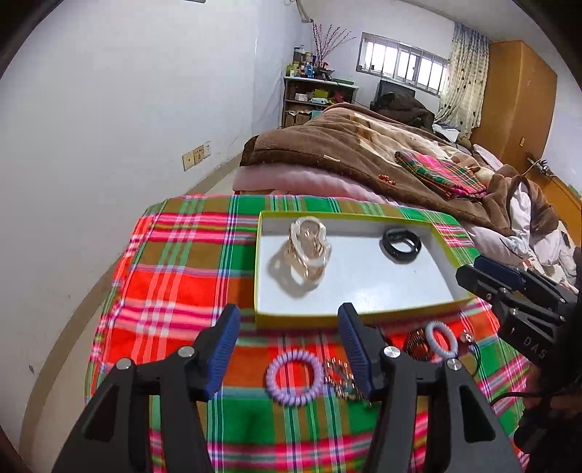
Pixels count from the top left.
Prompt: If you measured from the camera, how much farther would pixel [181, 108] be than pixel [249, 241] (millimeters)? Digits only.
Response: 538

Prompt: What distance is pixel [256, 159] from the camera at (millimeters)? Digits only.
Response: 502

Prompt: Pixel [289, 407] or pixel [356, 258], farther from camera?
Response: pixel [356, 258]

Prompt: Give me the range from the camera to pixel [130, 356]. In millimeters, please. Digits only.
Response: 163

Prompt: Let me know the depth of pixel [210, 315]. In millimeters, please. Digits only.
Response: 213

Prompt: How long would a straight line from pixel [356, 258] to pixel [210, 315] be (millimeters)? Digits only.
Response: 192

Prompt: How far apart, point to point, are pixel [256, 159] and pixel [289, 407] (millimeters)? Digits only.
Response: 498

